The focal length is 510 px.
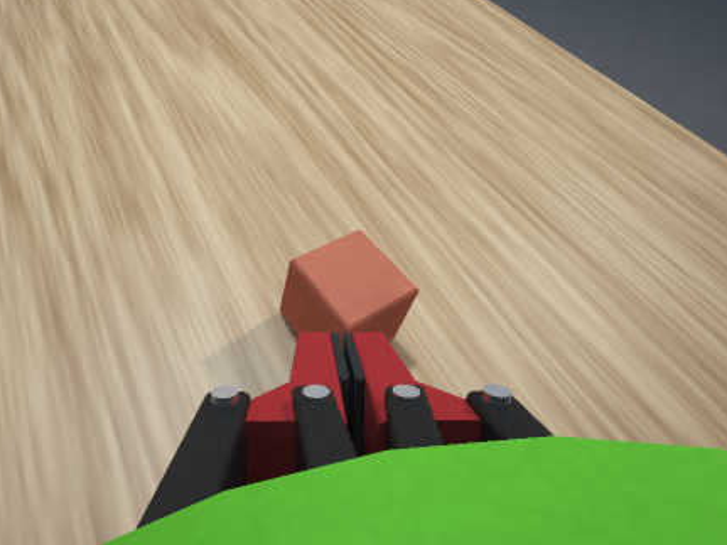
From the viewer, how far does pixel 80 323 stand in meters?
0.215

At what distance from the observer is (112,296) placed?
0.745 feet

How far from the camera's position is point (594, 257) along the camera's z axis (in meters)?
0.328

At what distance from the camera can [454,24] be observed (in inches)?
20.17

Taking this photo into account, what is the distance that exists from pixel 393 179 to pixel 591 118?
0.214 metres

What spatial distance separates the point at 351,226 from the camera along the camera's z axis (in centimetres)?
29.4

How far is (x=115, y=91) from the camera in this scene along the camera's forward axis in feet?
1.051

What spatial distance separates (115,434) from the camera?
0.631 ft

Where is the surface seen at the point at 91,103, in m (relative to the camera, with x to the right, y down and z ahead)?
(-0.181, -0.112, 0.307)

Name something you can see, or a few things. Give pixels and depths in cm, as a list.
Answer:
- block (346, 289): 21.3 cm

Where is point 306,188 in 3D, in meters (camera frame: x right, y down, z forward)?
(-0.037, -0.053, 0.305)

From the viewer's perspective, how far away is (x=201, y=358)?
22.0cm
